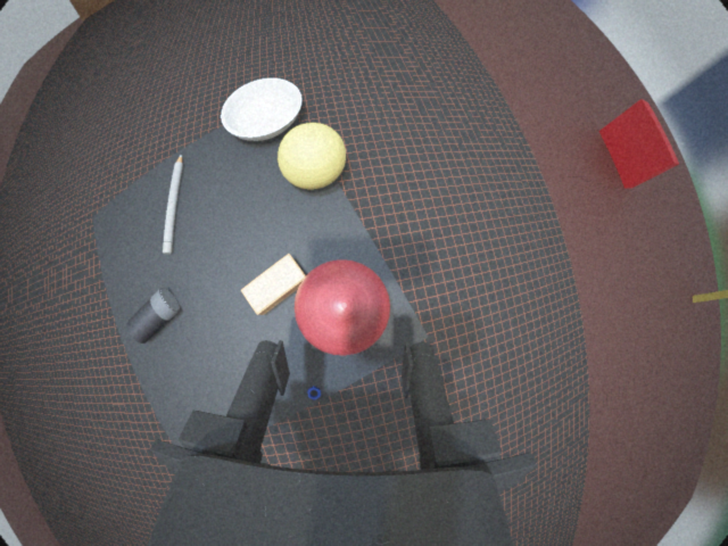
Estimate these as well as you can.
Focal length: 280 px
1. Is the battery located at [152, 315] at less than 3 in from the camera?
No.
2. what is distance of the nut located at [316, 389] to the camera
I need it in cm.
Around 20.9 cm.
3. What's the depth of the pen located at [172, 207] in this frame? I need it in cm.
About 21.5 cm.
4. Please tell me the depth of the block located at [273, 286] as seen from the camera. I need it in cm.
20.2 cm, roughly.
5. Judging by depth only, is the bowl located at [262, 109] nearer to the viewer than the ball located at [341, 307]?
No.
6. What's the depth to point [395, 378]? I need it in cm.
Somewhere near 22.2 cm.
